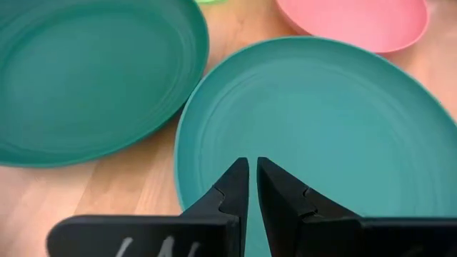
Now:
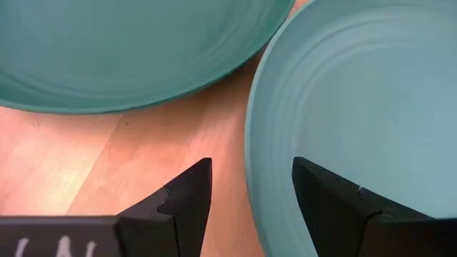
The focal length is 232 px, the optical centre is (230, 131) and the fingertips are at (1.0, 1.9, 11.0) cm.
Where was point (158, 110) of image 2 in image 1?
[123, 153]
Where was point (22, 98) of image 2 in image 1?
[25, 160]
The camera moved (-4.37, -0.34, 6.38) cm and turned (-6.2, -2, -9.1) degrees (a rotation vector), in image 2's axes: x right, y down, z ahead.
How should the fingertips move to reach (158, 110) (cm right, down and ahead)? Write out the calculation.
In image 1: (123, 153)
Lens distortion: small
Without the rotation = (123, 153) rotated by (6.2, 2, 9.1) degrees = (133, 112)
Disparity in x = 133 - 158 = -25 px
Pixels from centre = 133 - 230 = -97 px
Depth = (focal length * move right - pixels from centre * move ahead) / disparity = (232 * (-4.37) - (-97) * 6.38) / (-25) = (-1013.84 - (-618.86)) / (-25) = -394.98 / (-25) = 15.8 cm
Right of the camera = (x - centre x) * depth / focal length = (158 - 230) * 15.8 / 232 = -4.9 cm
Down from the camera = (y - centre y) * depth / focal length = (110 - 131) * 15.8 / 232 = -1.4 cm
From the fingertips = (right, down, depth) - fingertips = (-4.9, -1.4, 15.8) - (1.0, 1.9, 11.0) = (-5.9, -3.3, 4.8) cm
Between the fingers? no
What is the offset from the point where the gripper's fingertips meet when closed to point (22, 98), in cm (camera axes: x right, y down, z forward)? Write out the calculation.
In image 1: (25, 160)
Lens distortion: small
Without the rotation = (25, 160) rotated by (6.2, 2, 9.1) degrees = (39, 103)
Disparity in x = 39 - 22 = 17 px
Pixels from centre = 39 - 230 = -191 px
Depth = (focal length * move right - pixels from centre * move ahead) / disparity = (232 * (-4.37) - (-191) * 6.38) / 17 = (-1013.84 - (-1218.58)) / 17 = 204.74 / 17 = 12.0 cm
Right of the camera: about -10.9 cm
Down from the camera: about -1.6 cm
From the fingertips = (right, down, depth) - fingertips = (-10.9, -1.6, 12.0) - (1.0, 1.9, 11.0) = (-11.9, -3.5, 1.0) cm
Between the fingers? no
